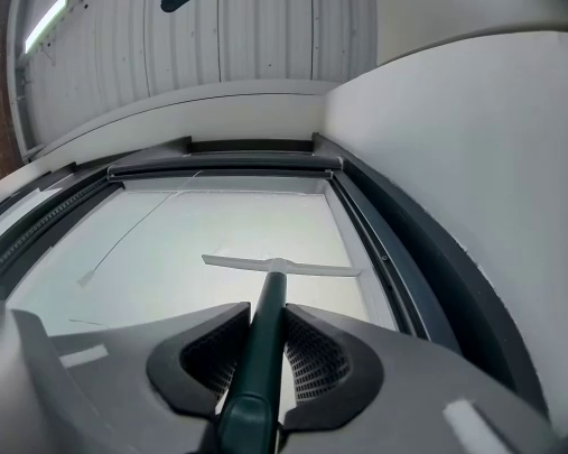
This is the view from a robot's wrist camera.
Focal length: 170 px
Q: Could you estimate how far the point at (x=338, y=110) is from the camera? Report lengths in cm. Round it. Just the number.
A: 60
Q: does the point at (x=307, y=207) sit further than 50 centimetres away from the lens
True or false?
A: False
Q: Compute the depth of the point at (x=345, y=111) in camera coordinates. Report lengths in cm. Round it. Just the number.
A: 52
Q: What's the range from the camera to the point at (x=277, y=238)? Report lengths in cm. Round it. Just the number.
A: 32
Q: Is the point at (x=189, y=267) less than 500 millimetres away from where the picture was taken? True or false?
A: True
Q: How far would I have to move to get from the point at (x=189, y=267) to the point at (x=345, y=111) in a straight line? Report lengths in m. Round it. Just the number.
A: 0.66
